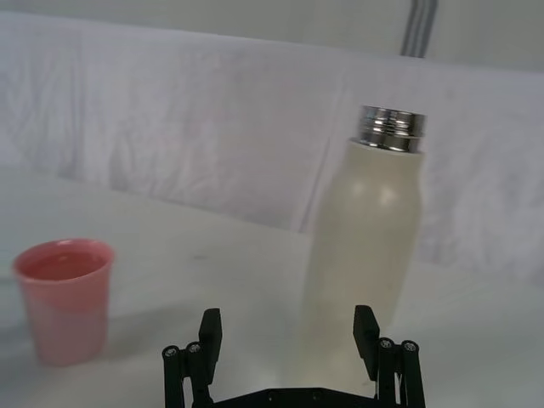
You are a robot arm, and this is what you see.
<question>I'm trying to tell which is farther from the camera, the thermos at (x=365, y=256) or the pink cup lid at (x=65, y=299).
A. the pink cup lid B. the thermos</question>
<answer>A</answer>
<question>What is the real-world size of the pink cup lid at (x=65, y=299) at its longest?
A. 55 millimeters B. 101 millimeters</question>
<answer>B</answer>
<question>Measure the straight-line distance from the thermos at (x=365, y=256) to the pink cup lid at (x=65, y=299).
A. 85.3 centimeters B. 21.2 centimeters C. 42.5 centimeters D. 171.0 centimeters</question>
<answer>B</answer>
